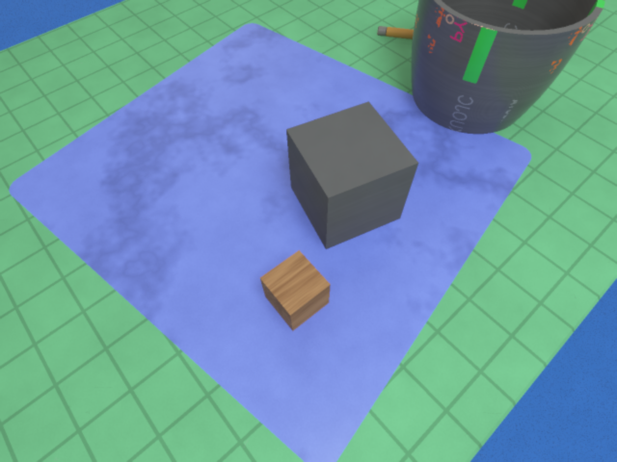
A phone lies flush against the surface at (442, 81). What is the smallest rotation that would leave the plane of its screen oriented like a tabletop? 84 deg
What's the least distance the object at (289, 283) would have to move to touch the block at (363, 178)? 24 mm
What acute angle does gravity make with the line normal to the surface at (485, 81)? 86 deg
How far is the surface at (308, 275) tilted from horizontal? 0 deg
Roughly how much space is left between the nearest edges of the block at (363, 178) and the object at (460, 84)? 70 mm
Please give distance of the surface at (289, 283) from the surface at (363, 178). 77 mm
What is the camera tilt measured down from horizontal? 58 deg
